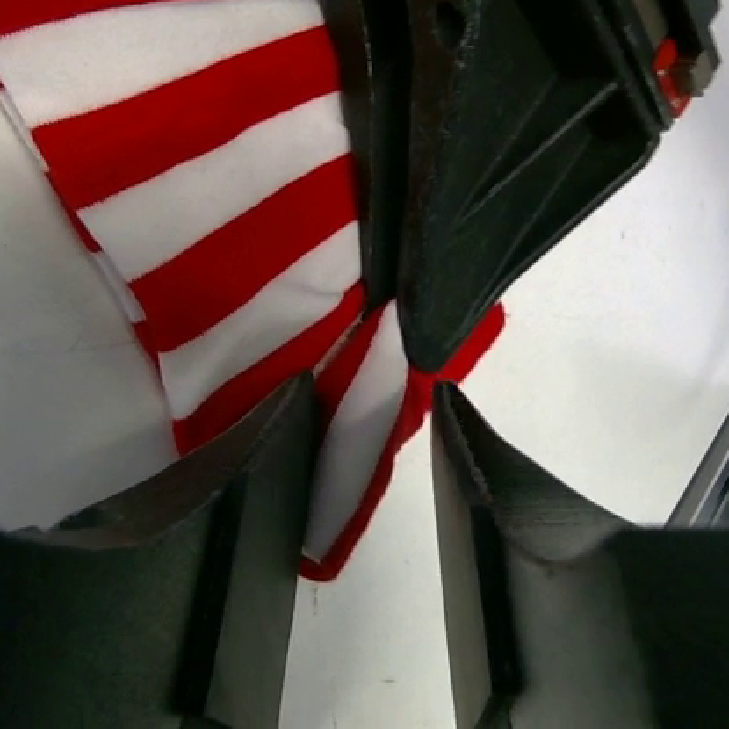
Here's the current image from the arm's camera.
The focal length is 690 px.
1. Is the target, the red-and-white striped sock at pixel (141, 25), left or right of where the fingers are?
left
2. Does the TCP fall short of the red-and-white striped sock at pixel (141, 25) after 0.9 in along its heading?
Yes.
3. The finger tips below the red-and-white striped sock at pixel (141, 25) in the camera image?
Yes.
